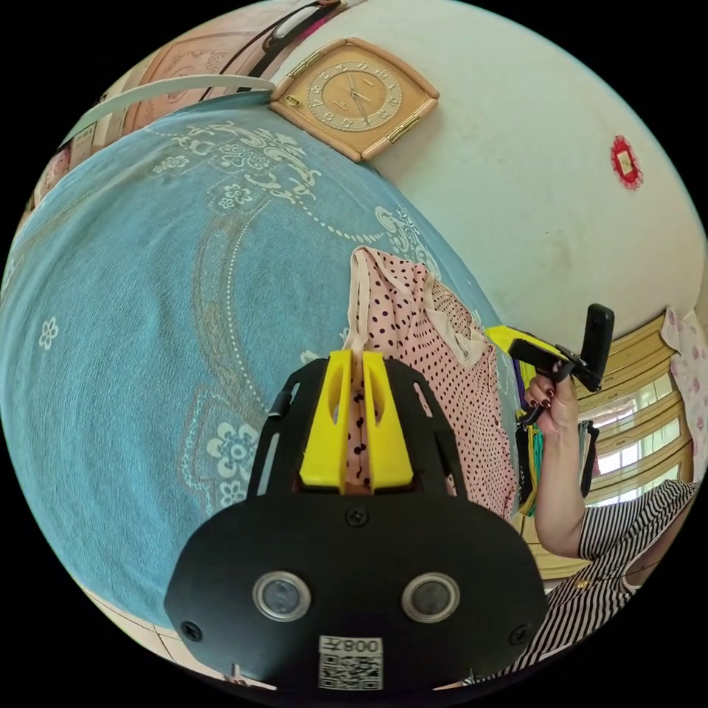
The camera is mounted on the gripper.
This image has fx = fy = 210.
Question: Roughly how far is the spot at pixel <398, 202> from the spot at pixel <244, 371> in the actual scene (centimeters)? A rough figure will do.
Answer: Roughly 58 centimeters.

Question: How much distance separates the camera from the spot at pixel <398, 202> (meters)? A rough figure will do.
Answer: Roughly 0.46 meters.

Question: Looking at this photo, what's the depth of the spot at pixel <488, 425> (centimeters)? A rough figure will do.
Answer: Roughly 38 centimeters.

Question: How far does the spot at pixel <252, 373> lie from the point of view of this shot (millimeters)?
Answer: Roughly 128 millimeters.

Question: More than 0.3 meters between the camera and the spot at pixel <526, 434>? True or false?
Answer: True.

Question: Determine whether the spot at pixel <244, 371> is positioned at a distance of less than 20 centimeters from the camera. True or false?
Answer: True.

